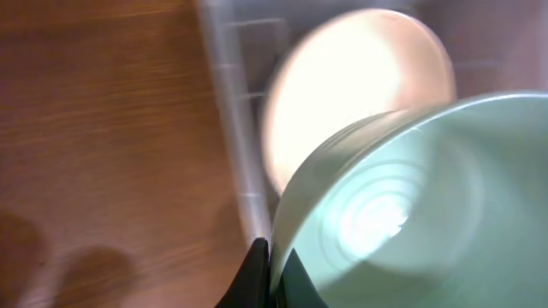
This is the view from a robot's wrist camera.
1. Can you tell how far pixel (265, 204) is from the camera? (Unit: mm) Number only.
328
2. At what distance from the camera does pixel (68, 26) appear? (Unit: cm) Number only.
25.1
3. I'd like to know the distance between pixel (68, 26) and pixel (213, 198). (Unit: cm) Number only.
21.3
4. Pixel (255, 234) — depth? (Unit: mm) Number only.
331
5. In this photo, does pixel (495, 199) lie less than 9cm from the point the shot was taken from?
No
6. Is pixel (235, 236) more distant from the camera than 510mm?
No
